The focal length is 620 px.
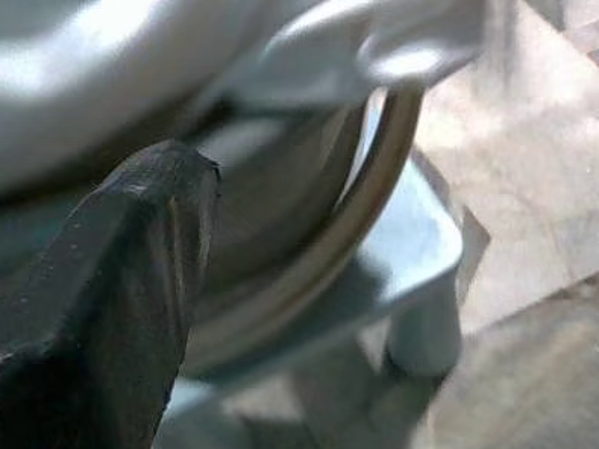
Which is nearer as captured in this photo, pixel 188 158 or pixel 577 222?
pixel 188 158

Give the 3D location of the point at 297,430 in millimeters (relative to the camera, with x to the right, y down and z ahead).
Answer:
(0, 215, 678)

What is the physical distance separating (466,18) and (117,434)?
0.448 feet

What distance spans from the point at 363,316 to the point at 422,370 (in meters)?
0.259

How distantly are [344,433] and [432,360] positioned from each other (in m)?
0.122

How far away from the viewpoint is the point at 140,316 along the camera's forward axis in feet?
0.244

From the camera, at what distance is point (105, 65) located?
137 mm

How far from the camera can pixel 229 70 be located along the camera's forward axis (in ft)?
0.523

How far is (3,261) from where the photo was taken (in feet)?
0.541

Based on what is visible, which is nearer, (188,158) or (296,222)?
(188,158)

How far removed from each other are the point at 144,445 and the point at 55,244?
0.093 feet

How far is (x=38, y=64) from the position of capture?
0.443 ft

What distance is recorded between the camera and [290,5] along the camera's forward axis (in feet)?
0.492

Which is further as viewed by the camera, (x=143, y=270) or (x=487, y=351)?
(x=487, y=351)

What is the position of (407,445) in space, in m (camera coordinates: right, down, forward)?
(0.114, 0.229, 0.660)

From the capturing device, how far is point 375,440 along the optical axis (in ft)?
2.182

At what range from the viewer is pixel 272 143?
0.567 ft

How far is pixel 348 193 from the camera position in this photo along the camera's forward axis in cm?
31.9

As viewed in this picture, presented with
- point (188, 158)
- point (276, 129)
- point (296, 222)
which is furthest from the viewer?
point (296, 222)

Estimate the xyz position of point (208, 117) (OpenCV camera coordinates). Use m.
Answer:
(-0.025, -0.030, 0.172)

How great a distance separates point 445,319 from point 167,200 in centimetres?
51.1

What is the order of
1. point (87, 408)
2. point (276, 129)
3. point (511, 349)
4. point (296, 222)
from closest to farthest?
point (87, 408) < point (276, 129) < point (296, 222) < point (511, 349)

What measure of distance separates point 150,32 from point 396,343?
1.779ft
